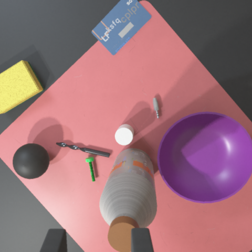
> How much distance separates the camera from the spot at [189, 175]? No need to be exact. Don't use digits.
four hundred forty-nine millimetres
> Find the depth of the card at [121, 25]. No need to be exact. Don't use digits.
four hundred twenty-six millimetres
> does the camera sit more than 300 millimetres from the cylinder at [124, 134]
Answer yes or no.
yes
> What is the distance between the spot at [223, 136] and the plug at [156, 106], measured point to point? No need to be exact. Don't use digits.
one hundred eighteen millimetres
